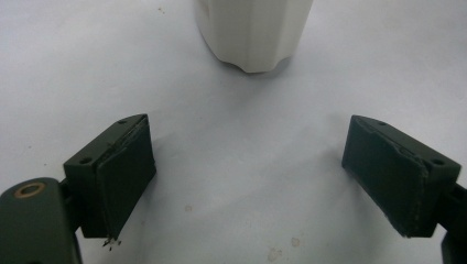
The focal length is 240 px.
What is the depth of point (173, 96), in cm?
11.5
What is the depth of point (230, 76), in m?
0.121
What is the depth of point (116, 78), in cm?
11.9
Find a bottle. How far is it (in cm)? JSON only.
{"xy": [250, 29], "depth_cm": 9.7}
